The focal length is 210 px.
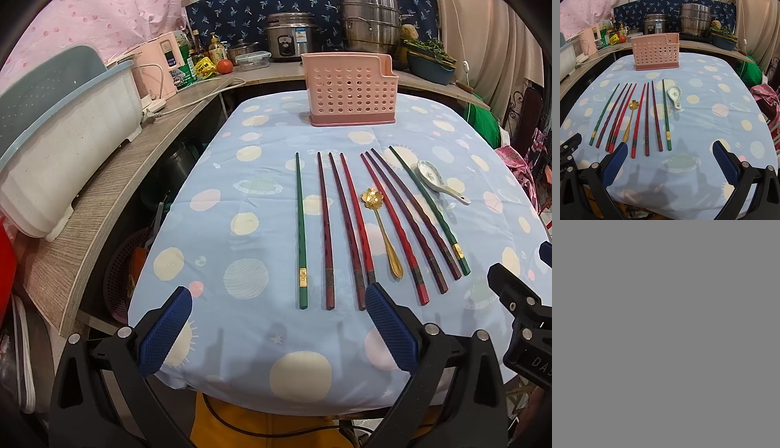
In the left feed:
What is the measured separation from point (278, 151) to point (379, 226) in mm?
209

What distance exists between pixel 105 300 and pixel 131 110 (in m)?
0.478

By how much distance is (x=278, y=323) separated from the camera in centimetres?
17.7

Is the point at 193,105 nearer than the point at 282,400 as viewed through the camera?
No

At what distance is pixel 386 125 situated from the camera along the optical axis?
1.175ft

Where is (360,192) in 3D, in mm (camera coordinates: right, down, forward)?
(109, -41, 260)

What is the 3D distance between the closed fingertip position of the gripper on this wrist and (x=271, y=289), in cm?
7.5

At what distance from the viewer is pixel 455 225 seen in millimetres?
200

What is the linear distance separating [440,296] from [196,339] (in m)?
0.247

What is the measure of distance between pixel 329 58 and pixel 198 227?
1.135ft

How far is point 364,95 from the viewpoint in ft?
1.058

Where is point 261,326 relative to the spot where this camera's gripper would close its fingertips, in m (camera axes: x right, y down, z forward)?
(-0.014, 0.060, 0.048)

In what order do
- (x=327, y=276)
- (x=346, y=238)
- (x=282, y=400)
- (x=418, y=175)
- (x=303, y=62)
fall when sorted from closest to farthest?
(x=282, y=400) < (x=327, y=276) < (x=346, y=238) < (x=418, y=175) < (x=303, y=62)

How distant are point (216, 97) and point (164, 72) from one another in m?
0.218

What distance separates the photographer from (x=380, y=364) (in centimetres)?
13.6

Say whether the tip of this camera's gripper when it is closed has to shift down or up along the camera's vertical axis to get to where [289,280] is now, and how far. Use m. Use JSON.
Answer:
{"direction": "down", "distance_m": 0.021}

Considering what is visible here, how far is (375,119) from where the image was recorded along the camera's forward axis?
36.2cm

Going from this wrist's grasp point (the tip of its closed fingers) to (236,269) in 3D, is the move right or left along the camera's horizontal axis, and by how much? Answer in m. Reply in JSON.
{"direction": "left", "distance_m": 0.043}

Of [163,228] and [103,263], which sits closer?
[163,228]

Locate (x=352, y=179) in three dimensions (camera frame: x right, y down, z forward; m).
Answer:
(0.105, -0.061, 0.276)

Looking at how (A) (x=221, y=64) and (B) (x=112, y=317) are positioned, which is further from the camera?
(A) (x=221, y=64)

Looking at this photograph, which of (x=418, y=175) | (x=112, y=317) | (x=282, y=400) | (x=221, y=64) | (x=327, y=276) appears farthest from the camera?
(x=221, y=64)

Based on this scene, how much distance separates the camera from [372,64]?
271mm

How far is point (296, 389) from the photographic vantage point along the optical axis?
138 mm

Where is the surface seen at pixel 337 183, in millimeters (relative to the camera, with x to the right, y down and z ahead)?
(82, -54, 273)

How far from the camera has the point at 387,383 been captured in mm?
123

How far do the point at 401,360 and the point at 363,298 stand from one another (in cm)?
11.8
